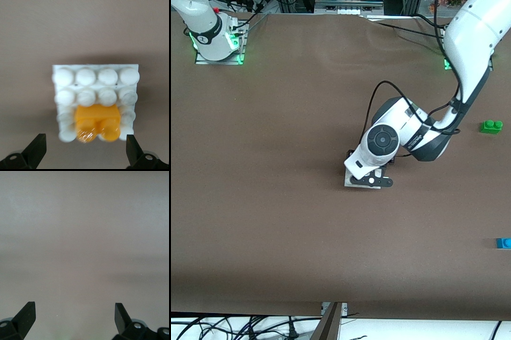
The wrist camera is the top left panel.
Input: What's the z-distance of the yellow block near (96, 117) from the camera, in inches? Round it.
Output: 7 inches
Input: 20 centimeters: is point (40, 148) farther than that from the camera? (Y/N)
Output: N
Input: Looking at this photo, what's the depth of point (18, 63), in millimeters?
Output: 214 millimeters
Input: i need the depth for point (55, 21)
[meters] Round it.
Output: 0.19 meters
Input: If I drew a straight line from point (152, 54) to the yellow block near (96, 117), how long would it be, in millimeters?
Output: 127 millimeters
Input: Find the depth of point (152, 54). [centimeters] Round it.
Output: 20 centimeters
